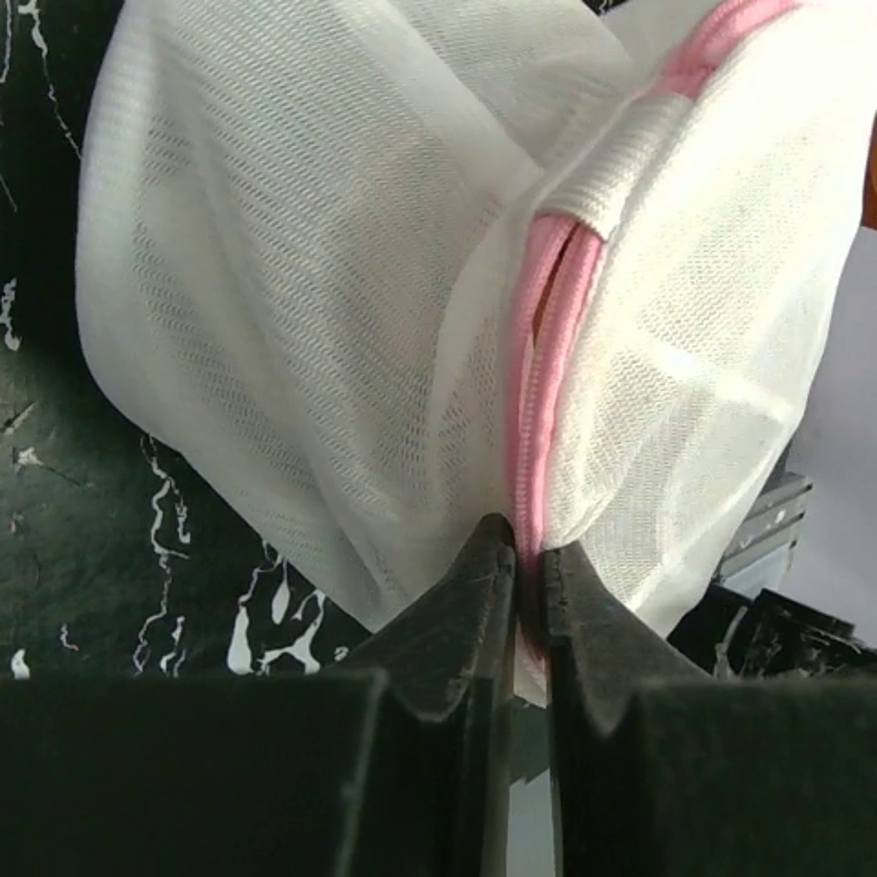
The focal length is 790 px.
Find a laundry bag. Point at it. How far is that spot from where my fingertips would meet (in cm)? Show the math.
Where the fingertips would meet: at (528, 540), depth ≈ 14.9 cm
Laundry bag: at (466, 232), depth ≈ 13.3 cm
Forward = object depth − fingertip depth = 13.3 − 14.9 = -1.6 cm
Right of the fingertips ≈ -1.0 cm
Down from the fingertips ≈ -5.3 cm
Distance = √(forward² + right² + down²) = √((-1.6)² + (-1.0)² + (-5.3)²) = 5.6 cm
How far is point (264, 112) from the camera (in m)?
0.135
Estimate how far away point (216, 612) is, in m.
0.248
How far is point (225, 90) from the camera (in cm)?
13.4
